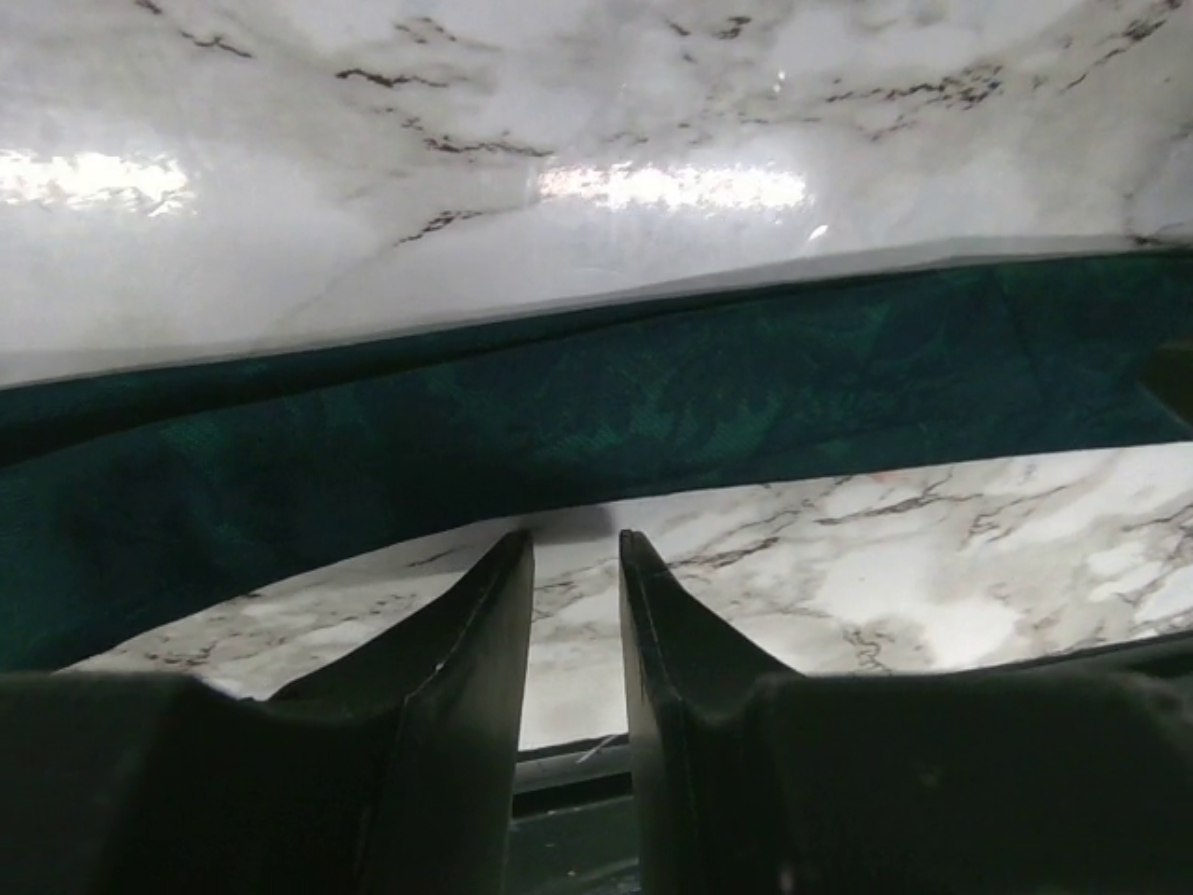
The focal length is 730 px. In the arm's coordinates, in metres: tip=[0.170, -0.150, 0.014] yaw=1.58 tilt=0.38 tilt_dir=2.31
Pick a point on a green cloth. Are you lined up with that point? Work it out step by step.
Green cloth: at (163, 493)
Going straight down, the gripper lands at: (564, 533)
Gap right in the image: about -0.063 m
Gap up in the image: about 0.038 m
Image right, in the arm's axes = (cos(yaw), sin(yaw)) = (cos(1.58), sin(1.58)) = (-0.009, 1.000)
Image up, in the arm's axes = (-sin(yaw), cos(yaw)) = (-1.000, -0.009)
Move = gap right * image right + gap up * image up = -0.063 * (-0.009, 1.000) + 0.038 * (-1.000, -0.009) = (-0.037, -0.063) m
Goal = tip + move = (0.170, -0.150) + (-0.037, -0.063) = (0.133, -0.213) m
Distance to move = sqrt((-0.037)^2 + (-0.063)^2) = 0.073 m
Lined up (within 0.02 m)? 0.073 >= 0.02, so no
